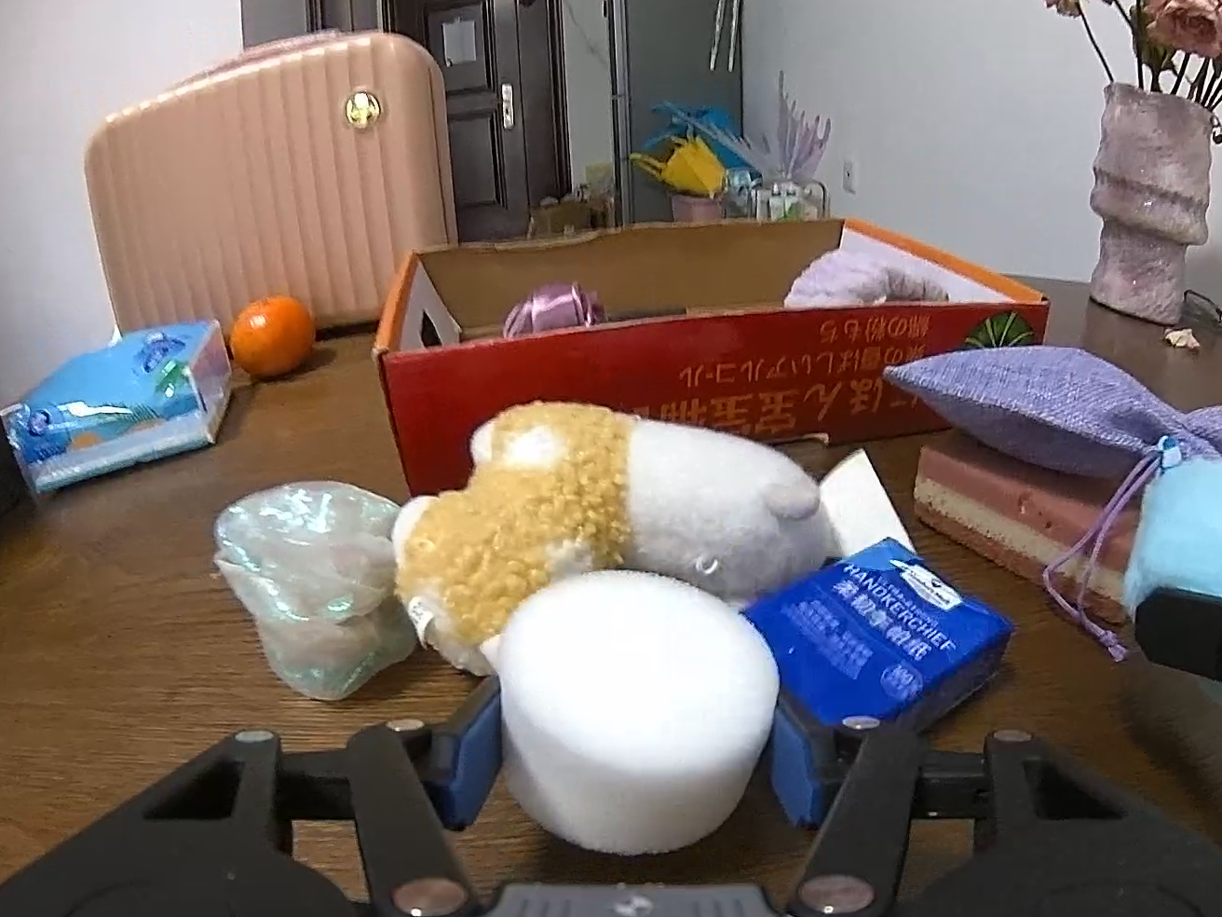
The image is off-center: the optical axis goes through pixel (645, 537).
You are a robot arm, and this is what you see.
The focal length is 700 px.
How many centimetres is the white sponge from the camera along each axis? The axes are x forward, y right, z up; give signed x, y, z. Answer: 12.1, 0.0, -3.0
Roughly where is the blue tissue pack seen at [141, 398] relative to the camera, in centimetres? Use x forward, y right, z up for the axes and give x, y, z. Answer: 32.0, -28.3, 7.2
